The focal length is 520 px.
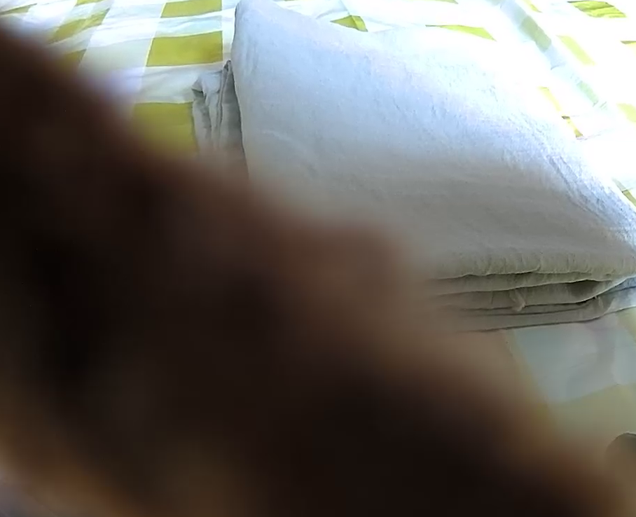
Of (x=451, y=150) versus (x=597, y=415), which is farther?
(x=451, y=150)

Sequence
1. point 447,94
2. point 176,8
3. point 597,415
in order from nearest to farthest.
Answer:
point 597,415 → point 447,94 → point 176,8

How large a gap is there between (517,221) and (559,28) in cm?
35.1

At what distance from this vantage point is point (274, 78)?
0.793ft

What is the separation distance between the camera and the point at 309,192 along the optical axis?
191 mm

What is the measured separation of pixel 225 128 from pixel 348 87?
0.216 ft

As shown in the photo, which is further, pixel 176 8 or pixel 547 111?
pixel 176 8

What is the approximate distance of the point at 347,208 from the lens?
7.42 inches

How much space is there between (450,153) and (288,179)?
0.09 m

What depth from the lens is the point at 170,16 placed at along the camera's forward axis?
0.43m

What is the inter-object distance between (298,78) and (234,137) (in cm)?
4.3

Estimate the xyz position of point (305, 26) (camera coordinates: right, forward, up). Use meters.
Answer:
(-0.007, 0.279, 0.133)

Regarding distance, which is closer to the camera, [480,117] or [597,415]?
[597,415]

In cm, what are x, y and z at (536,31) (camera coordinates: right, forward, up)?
(18.9, 39.7, 20.2)

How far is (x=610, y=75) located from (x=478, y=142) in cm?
23.4

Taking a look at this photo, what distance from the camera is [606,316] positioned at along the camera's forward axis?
0.673ft

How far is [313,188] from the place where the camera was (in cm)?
19.4

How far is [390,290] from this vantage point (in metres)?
0.17

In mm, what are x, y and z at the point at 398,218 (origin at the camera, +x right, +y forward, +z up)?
(29, 188, 15)

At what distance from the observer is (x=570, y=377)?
7.26 inches

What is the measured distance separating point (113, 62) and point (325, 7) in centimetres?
18.8

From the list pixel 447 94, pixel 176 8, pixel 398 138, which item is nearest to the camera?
pixel 398 138

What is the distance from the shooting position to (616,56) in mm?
403
